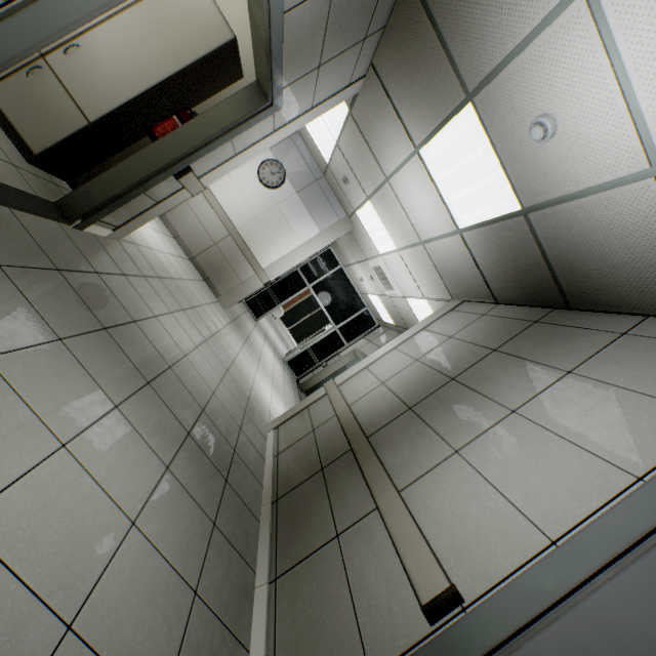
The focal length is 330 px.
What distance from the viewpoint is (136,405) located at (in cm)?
219

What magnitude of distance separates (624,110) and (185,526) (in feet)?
11.0

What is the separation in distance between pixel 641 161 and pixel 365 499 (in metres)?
2.66

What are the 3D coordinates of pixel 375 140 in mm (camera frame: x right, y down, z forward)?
(612, -2404, 4215)

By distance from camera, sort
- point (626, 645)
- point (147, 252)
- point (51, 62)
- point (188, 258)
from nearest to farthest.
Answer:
point (626, 645) < point (51, 62) < point (147, 252) < point (188, 258)

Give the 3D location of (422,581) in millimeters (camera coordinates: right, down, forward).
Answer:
(453, 1211, 1565)

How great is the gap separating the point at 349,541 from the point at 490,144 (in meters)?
3.15

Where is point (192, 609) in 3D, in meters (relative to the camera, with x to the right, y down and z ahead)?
(-0.67, 1.38, 1.61)

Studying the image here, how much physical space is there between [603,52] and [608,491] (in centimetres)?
218

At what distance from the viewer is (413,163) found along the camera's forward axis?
376 centimetres

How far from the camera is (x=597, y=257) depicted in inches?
94.8

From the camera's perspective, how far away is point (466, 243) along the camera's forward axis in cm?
378

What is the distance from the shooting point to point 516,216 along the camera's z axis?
9.46ft

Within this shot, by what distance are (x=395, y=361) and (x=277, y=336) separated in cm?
998

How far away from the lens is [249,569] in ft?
7.34

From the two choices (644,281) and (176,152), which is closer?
(644,281)

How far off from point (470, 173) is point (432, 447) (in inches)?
96.9

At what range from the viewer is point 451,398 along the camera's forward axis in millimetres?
2818

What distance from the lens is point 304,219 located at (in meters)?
6.97

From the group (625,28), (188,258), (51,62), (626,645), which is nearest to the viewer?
(626,645)

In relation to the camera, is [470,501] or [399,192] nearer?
[470,501]

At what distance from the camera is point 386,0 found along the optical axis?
261 centimetres

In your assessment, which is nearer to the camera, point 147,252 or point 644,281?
point 644,281
